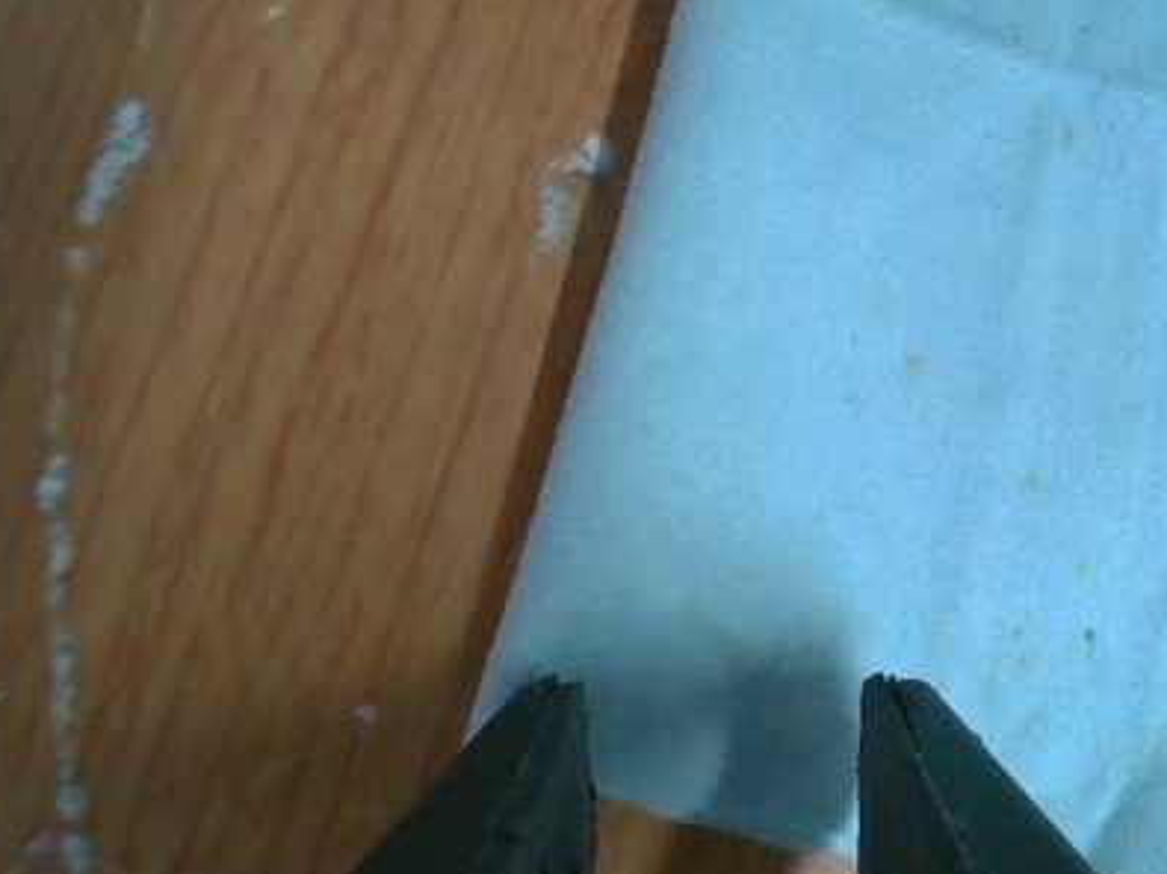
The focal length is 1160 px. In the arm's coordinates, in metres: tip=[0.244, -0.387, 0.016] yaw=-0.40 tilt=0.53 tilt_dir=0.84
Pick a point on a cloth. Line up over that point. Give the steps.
Cloth: pixel (943, 400)
Spot straight below the gripper: (716, 741)
Offset right in the picture ≈ 0.022 m
Offset up in the picture ≈ 0.029 m
Picture right, in the arm's axes = (cos(yaw), sin(yaw)) = (cos(-0.40), sin(-0.40)) = (0.921, -0.389)
Picture up, in the arm's axes = (-sin(yaw), cos(yaw)) = (0.389, 0.921)
Move = offset right × picture right + offset up × picture up = 0.022 × (0.921, -0.389) + 0.029 × (0.389, 0.921) = (0.032, 0.018) m
Target = tip + move = (0.244, -0.387) + (0.032, 0.018) = (0.276, -0.369) m
Length of the move = √(0.032² + 0.018²) = 0.037 m
Lined up to begin with (within 0.02 m)? 0.037 ≥ 0.02, so no
